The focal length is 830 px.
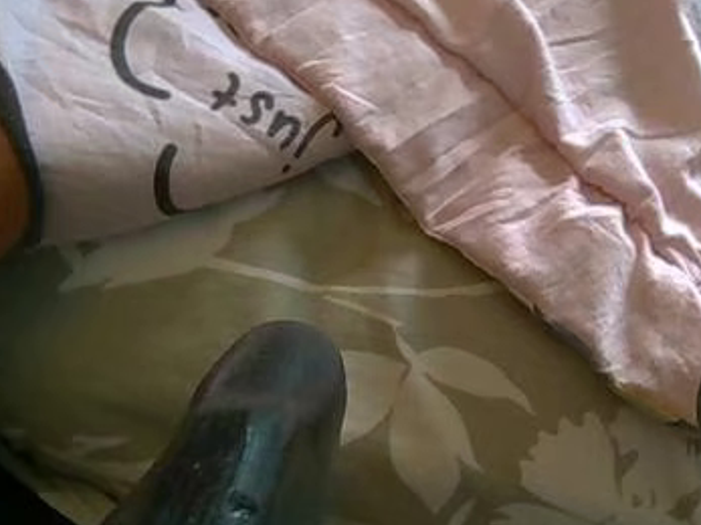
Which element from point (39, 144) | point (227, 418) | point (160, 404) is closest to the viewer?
point (227, 418)

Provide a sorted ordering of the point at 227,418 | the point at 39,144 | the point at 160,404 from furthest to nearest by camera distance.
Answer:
the point at 160,404
the point at 39,144
the point at 227,418

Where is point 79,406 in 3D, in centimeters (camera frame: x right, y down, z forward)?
(-10.1, 5.5, 32.2)

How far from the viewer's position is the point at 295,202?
30.1cm

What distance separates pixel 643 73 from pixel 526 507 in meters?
0.168

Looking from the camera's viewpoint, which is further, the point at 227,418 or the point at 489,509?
the point at 489,509

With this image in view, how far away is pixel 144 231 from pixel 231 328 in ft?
0.145

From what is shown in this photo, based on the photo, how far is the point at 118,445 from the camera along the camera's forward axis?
329mm

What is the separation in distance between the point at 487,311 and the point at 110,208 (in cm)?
12.9

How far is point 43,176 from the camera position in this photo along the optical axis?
265mm

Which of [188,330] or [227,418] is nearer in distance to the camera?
[227,418]

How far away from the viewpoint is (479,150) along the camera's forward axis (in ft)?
0.957

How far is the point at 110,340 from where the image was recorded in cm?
30.5

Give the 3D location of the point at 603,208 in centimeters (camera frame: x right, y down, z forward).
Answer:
(8.7, -1.9, 27.9)

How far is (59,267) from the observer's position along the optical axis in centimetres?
30.1

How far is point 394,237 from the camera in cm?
29.4

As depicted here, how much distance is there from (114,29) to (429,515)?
20.1cm

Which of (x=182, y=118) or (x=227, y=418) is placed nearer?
(x=227, y=418)

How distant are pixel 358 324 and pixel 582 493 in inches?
3.88

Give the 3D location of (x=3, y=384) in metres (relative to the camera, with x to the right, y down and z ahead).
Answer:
(-0.132, 0.048, 0.331)

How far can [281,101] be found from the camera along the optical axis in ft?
0.962

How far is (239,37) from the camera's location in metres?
0.307

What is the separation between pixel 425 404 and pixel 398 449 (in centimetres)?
1.9
